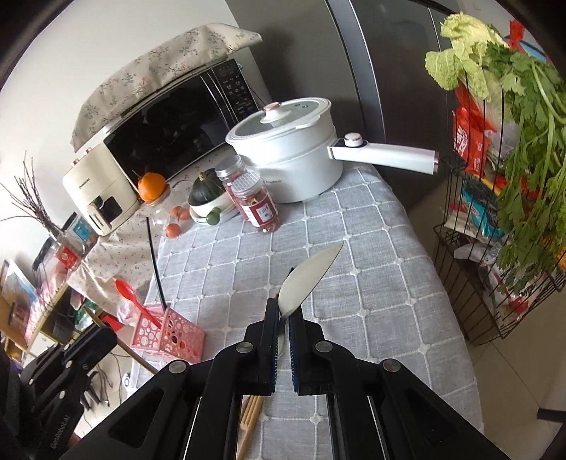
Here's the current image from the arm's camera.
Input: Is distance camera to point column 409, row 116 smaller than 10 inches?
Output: No
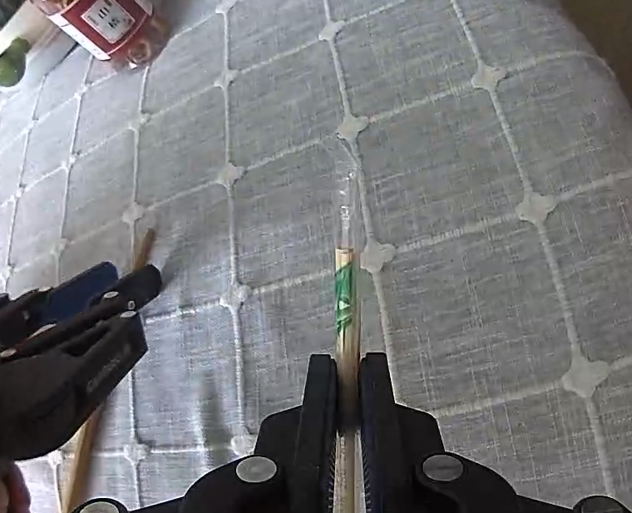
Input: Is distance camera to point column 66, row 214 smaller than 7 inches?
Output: No
